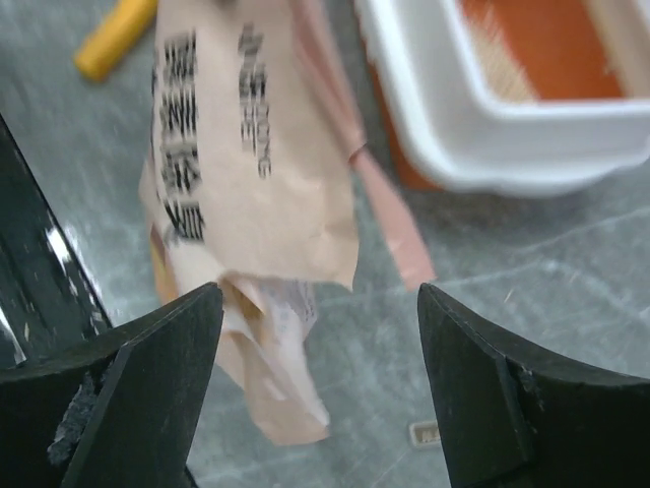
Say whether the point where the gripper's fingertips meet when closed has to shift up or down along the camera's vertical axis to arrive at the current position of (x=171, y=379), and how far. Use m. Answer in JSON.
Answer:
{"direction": "down", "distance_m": 0.017}

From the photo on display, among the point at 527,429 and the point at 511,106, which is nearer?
the point at 527,429

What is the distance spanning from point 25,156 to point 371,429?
1.328ft

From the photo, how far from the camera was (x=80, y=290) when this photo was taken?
0.34 metres

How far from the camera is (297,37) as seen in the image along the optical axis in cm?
16.9

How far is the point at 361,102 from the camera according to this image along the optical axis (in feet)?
1.54

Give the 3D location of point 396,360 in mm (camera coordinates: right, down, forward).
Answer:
(63, 116, 392)

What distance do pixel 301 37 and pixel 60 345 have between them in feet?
1.03

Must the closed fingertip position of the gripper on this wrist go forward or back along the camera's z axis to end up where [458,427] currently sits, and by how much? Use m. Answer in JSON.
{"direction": "back", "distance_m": 0.050}

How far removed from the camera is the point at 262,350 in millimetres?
206

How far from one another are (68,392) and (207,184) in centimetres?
13.5

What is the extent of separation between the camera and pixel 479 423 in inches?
3.33

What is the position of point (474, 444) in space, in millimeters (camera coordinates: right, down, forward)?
(31, 45, 88)

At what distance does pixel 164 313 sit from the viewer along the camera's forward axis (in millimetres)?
109

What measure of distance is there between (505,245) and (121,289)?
1.327 feet

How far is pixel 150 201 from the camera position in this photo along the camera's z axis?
213 mm

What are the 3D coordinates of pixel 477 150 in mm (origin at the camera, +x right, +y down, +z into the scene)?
(120, -75, 330)

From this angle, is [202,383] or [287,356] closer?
[202,383]

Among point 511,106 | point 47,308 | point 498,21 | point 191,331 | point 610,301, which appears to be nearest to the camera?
point 191,331

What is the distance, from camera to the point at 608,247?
1.645 ft

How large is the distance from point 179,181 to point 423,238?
302 mm

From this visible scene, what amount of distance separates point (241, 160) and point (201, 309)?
0.09 metres

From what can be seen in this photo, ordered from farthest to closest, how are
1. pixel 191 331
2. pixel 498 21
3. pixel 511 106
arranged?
pixel 498 21 > pixel 511 106 > pixel 191 331

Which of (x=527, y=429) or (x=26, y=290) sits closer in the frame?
(x=527, y=429)

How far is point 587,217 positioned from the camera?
506 millimetres

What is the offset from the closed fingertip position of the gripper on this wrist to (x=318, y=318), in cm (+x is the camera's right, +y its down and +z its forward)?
(-0.8, 5.5, 23.6)

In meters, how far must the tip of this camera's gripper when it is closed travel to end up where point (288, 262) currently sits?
0.04
